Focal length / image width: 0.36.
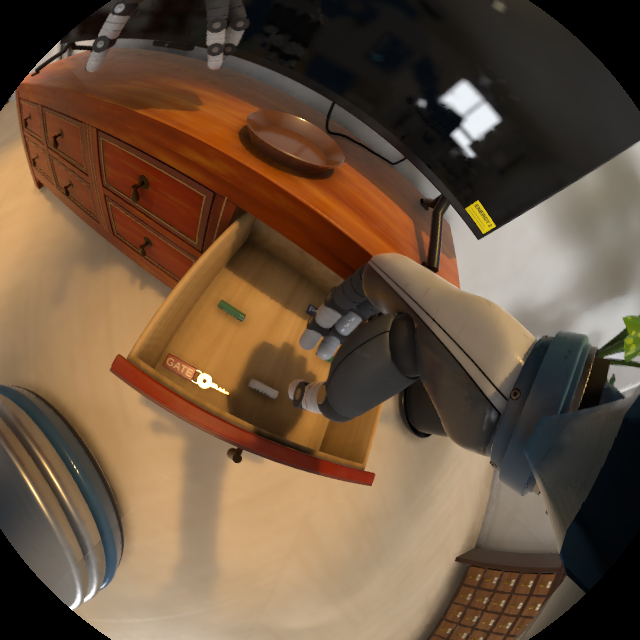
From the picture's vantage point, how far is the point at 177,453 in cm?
47.8

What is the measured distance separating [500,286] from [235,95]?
91.7 cm

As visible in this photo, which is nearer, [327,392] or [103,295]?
[327,392]

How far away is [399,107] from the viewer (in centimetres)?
21.5

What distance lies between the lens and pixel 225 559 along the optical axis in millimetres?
389

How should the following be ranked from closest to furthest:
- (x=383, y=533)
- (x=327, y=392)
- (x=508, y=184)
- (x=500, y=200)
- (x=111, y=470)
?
(x=327, y=392) < (x=508, y=184) < (x=500, y=200) < (x=111, y=470) < (x=383, y=533)

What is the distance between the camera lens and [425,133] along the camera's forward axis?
234mm

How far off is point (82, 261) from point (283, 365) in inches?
30.77

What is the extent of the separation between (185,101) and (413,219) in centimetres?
44.7

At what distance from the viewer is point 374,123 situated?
249 millimetres

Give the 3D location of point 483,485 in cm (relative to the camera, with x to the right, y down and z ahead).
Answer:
(134.1, 135.7, 119.6)

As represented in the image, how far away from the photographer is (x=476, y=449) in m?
0.064

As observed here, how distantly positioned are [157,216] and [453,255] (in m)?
0.612

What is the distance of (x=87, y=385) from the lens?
0.389 m

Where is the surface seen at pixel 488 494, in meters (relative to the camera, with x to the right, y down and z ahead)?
(1.485, 1.538, 1.216)

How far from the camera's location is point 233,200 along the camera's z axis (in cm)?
25.8

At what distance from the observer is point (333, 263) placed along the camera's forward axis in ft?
0.981

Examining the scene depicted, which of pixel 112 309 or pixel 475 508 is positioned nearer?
pixel 112 309

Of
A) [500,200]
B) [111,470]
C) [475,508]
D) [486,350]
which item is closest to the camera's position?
[486,350]

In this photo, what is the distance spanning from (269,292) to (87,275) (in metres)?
0.665

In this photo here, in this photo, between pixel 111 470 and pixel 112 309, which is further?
pixel 112 309

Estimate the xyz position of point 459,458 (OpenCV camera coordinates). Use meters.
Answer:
(0.896, 0.889, 1.100)
